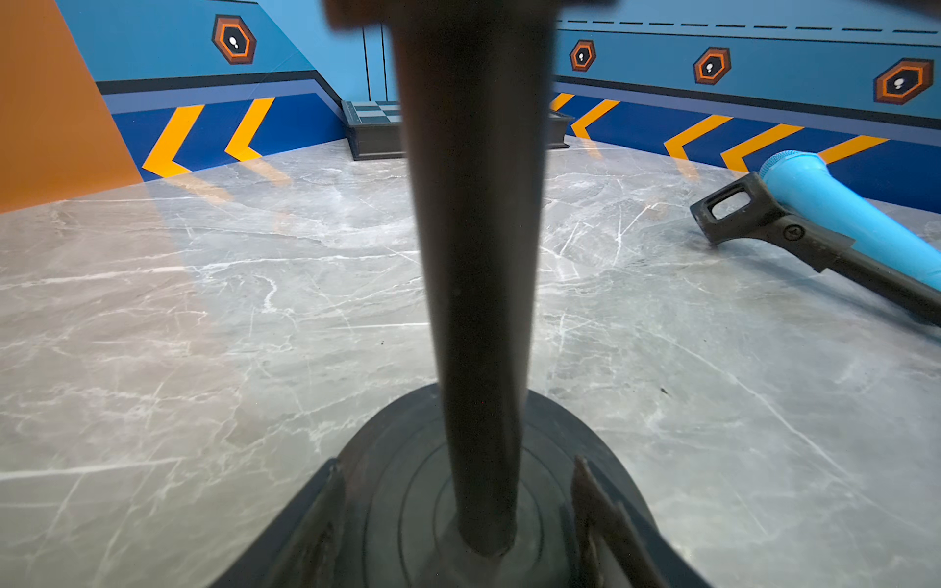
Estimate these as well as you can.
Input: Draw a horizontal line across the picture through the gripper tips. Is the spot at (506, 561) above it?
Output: no
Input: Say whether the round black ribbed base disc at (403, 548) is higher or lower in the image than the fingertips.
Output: lower
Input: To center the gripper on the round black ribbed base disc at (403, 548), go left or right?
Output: left
